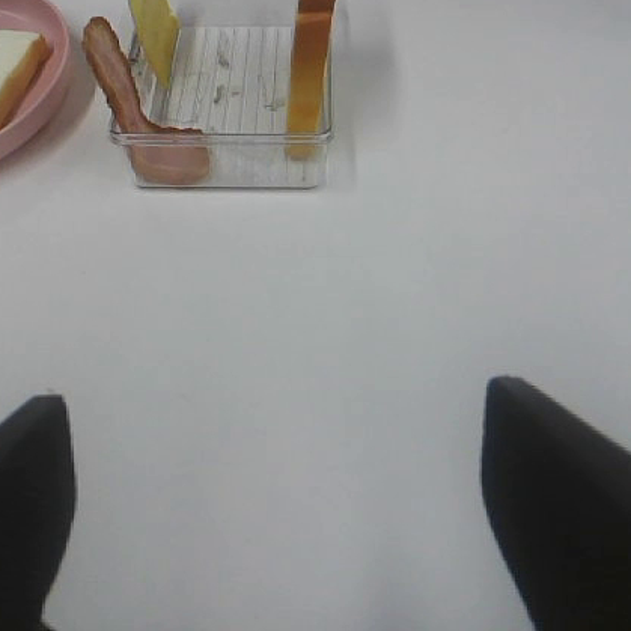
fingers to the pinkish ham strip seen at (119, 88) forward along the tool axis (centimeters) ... 33.9
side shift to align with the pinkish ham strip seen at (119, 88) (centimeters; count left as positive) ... +7.8
